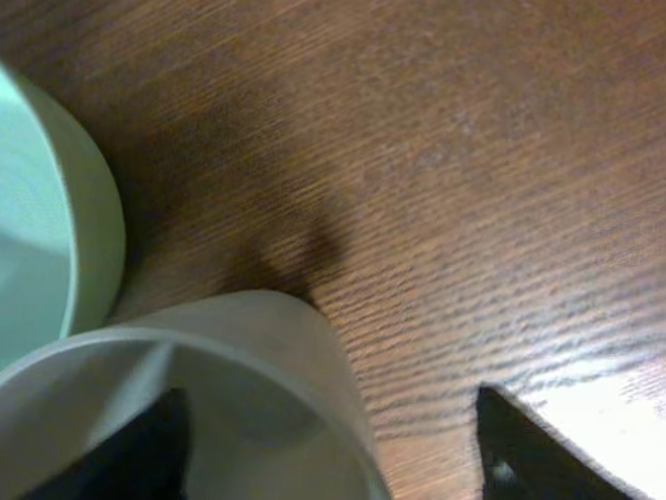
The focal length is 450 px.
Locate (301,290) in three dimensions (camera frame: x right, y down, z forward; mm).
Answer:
(-10, 13, 146)

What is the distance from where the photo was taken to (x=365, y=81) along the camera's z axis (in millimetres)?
138

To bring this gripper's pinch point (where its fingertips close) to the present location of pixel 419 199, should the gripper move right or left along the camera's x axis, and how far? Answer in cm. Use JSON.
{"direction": "right", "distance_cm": 2.9}

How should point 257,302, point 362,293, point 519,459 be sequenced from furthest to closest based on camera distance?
1. point 362,293
2. point 257,302
3. point 519,459

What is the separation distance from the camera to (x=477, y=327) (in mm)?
145

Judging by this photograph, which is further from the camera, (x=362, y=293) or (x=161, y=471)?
(x=362, y=293)

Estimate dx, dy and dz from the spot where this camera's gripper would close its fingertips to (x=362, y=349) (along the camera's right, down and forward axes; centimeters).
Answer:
(1.2, -0.2, 5.3)

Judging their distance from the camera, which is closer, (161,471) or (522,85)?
(161,471)

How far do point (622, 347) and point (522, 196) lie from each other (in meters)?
0.058

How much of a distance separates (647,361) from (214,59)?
0.166 metres

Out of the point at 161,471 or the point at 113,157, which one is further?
the point at 113,157

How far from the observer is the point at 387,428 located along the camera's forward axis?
0.494 ft

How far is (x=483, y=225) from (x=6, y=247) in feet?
0.517

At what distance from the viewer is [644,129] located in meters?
0.136

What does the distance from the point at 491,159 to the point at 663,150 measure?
0.051 meters

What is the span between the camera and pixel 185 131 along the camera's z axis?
0.142m

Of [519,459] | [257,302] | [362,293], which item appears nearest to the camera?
[519,459]

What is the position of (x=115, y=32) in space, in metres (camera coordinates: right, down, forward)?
(-0.069, -0.069, 0.139)

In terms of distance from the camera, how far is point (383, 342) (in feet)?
0.483

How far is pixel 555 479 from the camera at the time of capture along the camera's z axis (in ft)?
0.206

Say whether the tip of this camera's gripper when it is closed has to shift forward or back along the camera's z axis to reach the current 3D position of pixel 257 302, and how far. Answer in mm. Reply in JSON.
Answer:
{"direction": "forward", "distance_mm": 30}

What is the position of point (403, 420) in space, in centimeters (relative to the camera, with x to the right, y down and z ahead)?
(2.3, 5.6, 15.0)

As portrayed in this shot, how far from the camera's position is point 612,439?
0.147 metres

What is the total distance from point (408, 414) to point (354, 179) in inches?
3.11

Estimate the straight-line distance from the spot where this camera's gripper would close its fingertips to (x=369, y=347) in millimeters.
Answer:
55

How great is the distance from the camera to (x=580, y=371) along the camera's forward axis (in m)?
0.145

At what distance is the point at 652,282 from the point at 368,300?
0.289 ft
